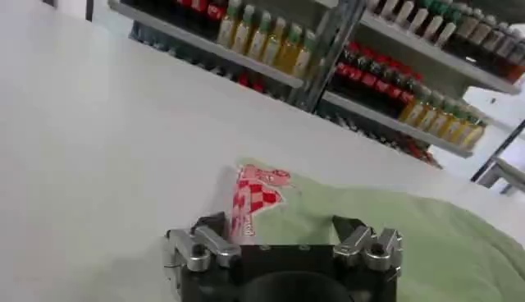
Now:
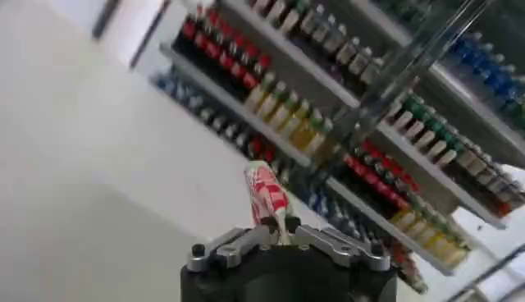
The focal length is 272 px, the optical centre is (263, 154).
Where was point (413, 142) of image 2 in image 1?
[405, 26]
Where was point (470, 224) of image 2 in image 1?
[482, 99]
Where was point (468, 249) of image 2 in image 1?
[484, 124]
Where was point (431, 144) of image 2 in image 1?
[426, 22]
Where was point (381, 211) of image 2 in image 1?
[387, 112]
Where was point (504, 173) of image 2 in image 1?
[513, 31]
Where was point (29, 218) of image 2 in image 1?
out of view
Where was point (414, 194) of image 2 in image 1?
[418, 85]
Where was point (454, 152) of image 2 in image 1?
[453, 24]
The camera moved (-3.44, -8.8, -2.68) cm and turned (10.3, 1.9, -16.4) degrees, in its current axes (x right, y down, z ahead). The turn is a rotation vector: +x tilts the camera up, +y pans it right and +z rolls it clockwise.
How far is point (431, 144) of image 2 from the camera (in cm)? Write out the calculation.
Same point in image 1: (426, 22)
Lens distortion: small
With the camera's turn undone = (426, 22) rotated by (-10.3, -1.9, 16.4) degrees = (428, 125)
Disparity in y = 125 - 144 = -19 px
Pixels from centre = 125 - 154 = -29 px
Depth = (focal length * move down - pixels from centre * move ahead) / disparity = (272 * (-8.8) - (-29) * (-2.68)) / (-19) = (-2393.6 - 77.72) / (-19) = -2471.32 / (-19) = 130.1 cm
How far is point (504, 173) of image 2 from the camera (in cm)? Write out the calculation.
Same point in image 1: (513, 31)
Lens distortion: small
With the camera's turn undone = (513, 31) rotated by (-10.3, -1.9, 16.4) degrees = (504, 155)
Disparity in y = 155 - 173 = -18 px
Pixels from centre = 155 - 154 = 1 px
Depth = (focal length * move down - pixels from centre * move ahead) / disparity = (272 * (-8.8) - 1 * (-2.68)) / (-18) = (-2393.6 - (-2.68)) / (-18) = -2390.92 / (-18) = 132.8 cm
